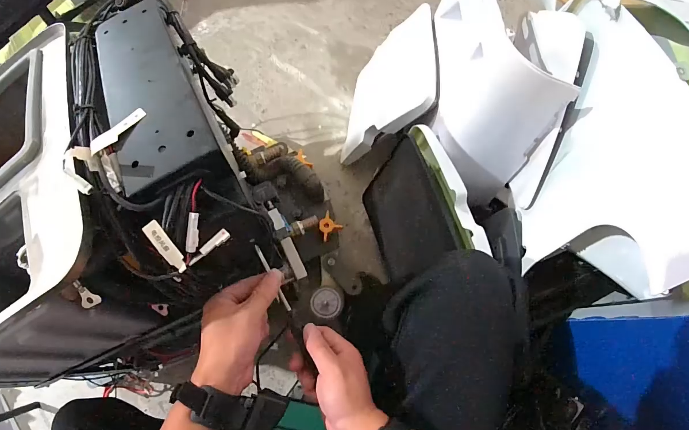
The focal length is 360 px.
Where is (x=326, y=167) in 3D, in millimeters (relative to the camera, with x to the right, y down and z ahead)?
(-45, -123, 922)

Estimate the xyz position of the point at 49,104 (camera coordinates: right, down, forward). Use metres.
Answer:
(-0.303, -0.132, 0.267)

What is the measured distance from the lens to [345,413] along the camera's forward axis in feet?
0.96

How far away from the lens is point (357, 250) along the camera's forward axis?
81.0 cm

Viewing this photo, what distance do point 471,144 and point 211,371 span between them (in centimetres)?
50.9

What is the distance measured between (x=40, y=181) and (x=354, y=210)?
698 mm

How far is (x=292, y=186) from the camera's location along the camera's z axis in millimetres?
768

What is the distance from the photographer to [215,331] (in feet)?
0.97

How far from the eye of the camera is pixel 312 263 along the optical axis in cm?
75.8

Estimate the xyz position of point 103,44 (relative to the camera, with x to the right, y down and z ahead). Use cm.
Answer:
(-25.2, -20.2, 29.2)

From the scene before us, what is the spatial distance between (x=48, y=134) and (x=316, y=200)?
1.869 feet

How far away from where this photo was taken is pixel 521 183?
55.2cm

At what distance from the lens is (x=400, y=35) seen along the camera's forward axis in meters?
0.77

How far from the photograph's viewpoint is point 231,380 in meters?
0.27

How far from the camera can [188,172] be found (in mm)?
244
